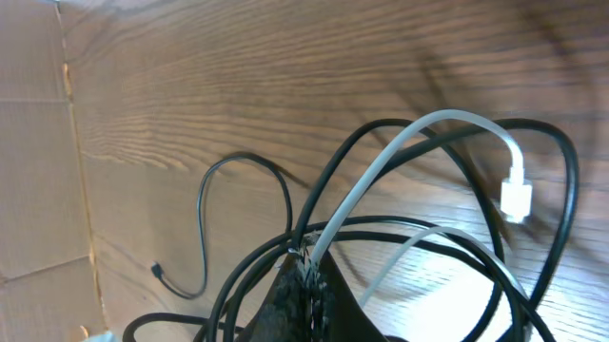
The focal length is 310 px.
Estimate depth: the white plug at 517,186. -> around 6.7 in
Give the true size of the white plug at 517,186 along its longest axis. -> around 1.2 in
